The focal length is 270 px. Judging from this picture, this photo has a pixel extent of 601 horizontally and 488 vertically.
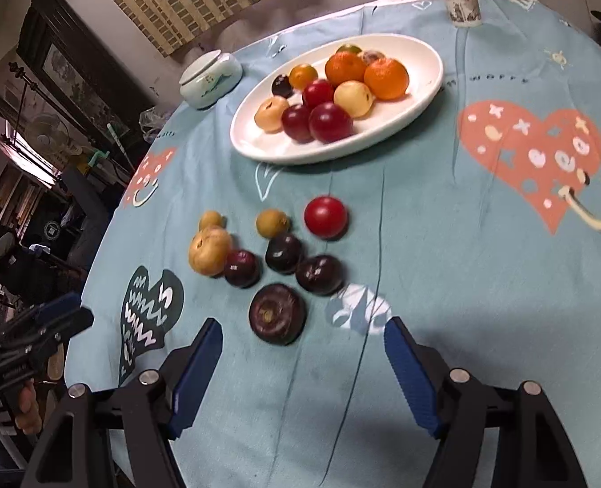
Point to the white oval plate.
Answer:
(264, 150)

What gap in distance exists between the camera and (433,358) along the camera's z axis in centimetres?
7.9

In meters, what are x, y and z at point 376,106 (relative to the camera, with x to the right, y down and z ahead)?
(0.076, -0.138, 0.242)

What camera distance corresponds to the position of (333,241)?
7.94 inches

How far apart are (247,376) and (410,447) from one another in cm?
12.2

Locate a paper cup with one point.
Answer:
(460, 2)

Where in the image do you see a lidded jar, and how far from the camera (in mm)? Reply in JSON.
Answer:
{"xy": [210, 80], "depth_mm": 425}

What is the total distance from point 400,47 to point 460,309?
304 millimetres

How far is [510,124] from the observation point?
0.166m

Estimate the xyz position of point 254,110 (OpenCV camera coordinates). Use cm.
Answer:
(-6.1, -17.5, 32.6)

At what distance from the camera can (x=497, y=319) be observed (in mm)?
124

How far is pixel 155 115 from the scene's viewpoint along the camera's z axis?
1.010 metres

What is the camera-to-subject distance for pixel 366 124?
0.236 metres

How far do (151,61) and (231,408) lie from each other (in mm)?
1652

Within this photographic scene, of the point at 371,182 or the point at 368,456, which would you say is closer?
the point at 368,456

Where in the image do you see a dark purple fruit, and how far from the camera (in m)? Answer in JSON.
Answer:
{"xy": [278, 313], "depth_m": 0.176}

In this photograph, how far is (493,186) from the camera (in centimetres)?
15.8

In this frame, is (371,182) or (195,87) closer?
(371,182)

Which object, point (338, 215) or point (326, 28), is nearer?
point (338, 215)

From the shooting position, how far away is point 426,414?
0.063m

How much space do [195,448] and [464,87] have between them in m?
0.416
